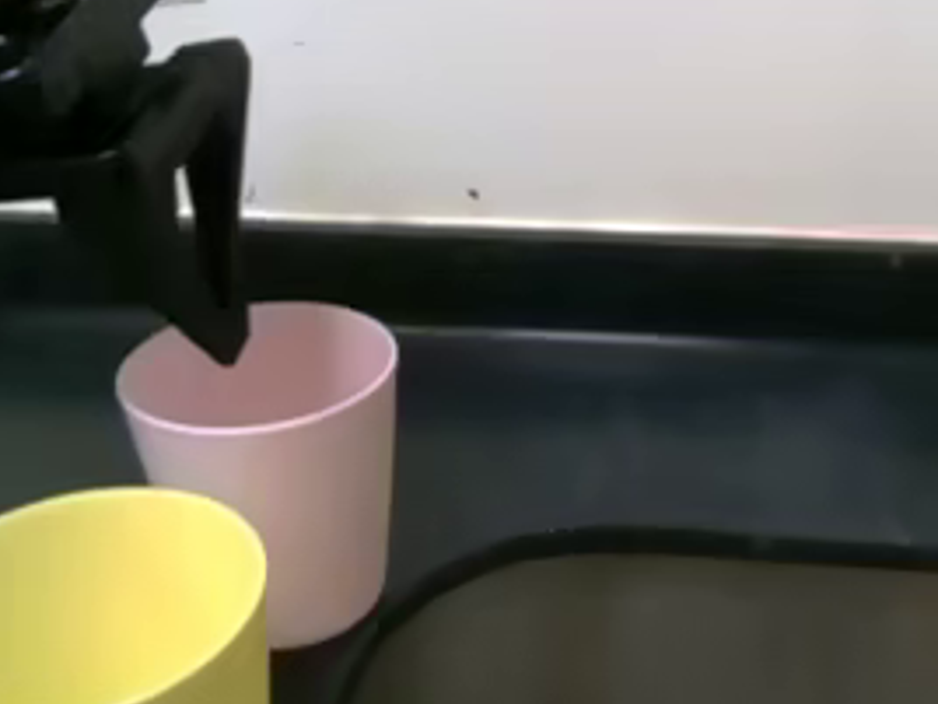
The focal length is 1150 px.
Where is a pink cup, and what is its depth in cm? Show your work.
Location: (260, 436)
Edges: (152, 476), (390, 476)
Size in the image = 390 - 152 = 238 px
Real size: about 6.5 cm
Distance from the camera = focal length * real size / size in the image = 1150 * 6.5 / 238 = 31.4 cm
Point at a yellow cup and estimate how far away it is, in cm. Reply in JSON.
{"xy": [82, 607], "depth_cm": 26.7}
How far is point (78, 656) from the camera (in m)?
0.268
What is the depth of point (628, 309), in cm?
49.7
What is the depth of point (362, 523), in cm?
33.2
